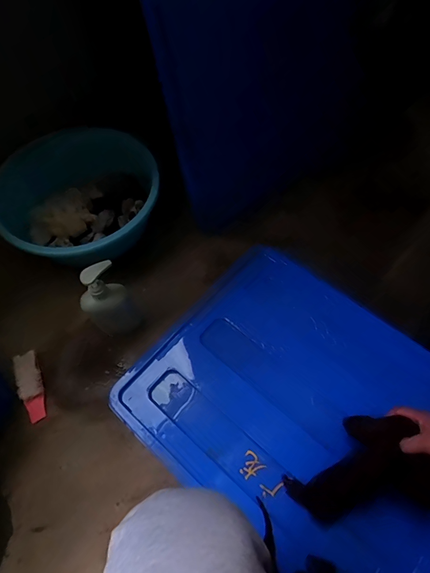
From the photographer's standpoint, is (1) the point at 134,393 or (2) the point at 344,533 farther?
(1) the point at 134,393

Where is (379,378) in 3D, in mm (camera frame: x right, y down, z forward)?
(328, 183, 694)

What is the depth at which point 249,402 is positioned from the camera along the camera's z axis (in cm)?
68.1

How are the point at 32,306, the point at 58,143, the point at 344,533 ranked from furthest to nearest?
1. the point at 32,306
2. the point at 58,143
3. the point at 344,533

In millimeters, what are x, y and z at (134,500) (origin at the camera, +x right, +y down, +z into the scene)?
(-139, 369, 600)

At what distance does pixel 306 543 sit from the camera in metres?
0.568

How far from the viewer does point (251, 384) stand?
0.700m

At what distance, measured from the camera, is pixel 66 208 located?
823 millimetres

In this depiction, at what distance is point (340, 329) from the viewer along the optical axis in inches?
29.20

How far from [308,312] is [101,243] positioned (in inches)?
19.39

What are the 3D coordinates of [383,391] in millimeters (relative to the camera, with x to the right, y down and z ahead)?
(328, 204, 678)

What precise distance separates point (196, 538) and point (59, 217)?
74.4 centimetres

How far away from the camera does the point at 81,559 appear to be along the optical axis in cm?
55.3

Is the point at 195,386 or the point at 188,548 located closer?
the point at 188,548

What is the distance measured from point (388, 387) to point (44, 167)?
2.902 ft

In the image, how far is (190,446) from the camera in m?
0.642

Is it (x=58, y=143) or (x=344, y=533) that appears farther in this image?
(x=58, y=143)

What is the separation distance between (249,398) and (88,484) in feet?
1.073

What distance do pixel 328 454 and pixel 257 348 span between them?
23.4cm

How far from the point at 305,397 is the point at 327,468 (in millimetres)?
134

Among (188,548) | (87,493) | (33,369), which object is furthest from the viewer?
(33,369)

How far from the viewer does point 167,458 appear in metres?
0.627

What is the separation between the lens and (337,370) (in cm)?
70.8
